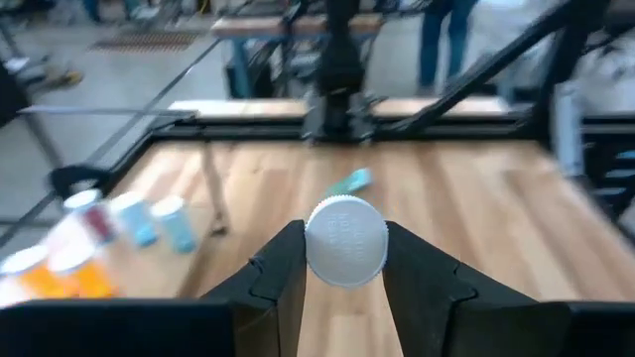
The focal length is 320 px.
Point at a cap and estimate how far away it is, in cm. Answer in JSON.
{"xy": [347, 229], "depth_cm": 9.6}
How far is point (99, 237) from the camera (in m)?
0.358
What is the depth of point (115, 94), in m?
2.929
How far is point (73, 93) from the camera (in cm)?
297.8
